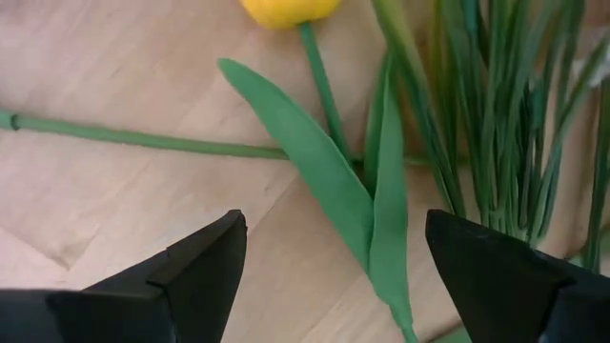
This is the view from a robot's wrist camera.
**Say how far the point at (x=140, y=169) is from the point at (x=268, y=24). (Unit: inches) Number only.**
2.7

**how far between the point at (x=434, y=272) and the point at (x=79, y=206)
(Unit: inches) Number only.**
5.6

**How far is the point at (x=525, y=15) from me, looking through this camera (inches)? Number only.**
4.3

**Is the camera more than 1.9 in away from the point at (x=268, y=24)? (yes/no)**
yes

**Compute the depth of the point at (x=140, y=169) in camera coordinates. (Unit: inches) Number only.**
4.5

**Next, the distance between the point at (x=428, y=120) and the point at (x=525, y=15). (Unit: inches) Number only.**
2.0

